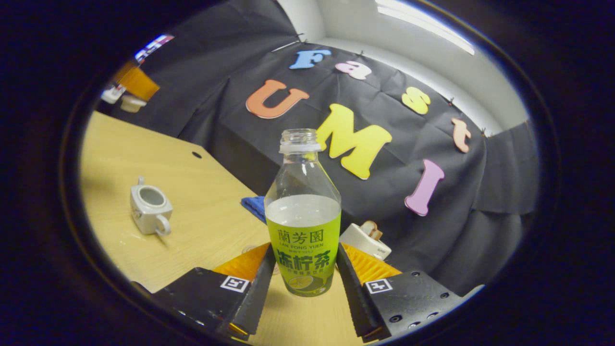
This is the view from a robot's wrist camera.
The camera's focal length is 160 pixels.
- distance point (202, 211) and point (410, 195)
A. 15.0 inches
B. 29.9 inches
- B
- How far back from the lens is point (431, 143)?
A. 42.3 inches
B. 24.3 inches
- B
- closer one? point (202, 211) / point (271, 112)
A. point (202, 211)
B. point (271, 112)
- A
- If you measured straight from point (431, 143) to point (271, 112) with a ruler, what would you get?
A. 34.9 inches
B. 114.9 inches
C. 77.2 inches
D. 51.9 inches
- A
